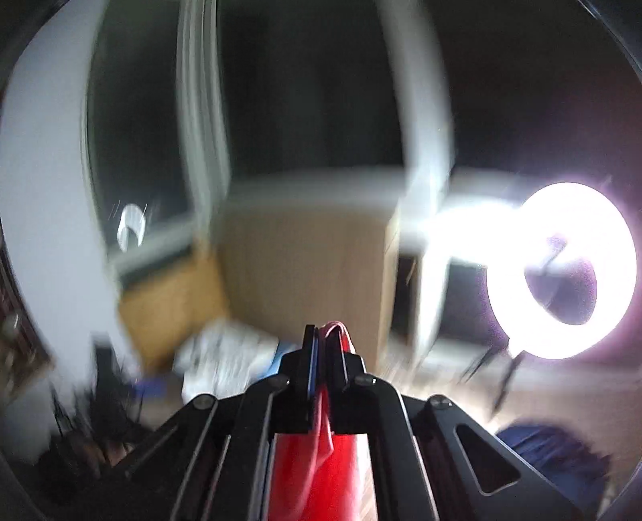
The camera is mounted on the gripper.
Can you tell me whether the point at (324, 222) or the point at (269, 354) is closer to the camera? point at (324, 222)
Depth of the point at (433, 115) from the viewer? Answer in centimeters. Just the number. 38.0
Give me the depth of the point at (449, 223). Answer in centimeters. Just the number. 42.5
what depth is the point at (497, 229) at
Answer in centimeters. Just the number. 36.1
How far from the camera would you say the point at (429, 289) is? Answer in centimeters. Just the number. 51.6
